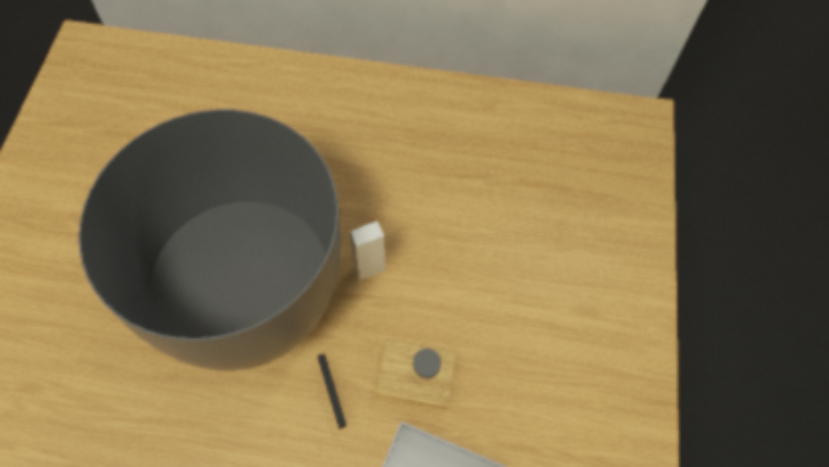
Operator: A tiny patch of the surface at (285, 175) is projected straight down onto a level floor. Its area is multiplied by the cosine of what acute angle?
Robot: 82°
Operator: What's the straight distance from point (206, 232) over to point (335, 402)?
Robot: 26.3 cm
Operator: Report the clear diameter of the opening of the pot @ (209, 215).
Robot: 24.9 cm
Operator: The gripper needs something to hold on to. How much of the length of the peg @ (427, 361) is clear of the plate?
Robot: 1.0 cm
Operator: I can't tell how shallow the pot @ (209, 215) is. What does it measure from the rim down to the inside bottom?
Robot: 16.9 cm
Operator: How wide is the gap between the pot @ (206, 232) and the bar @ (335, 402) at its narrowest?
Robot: 2.2 cm
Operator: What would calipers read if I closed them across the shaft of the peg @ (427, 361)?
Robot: 3.1 cm
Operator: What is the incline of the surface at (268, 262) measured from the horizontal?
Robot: 0°
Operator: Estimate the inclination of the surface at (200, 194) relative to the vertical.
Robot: 13°
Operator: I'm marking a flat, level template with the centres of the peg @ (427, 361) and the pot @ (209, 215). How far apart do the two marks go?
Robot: 24.0 cm
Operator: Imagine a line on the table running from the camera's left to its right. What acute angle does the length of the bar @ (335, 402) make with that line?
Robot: 70°
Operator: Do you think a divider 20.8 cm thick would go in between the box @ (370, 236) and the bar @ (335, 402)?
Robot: no
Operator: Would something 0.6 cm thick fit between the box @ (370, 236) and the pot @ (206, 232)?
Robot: yes
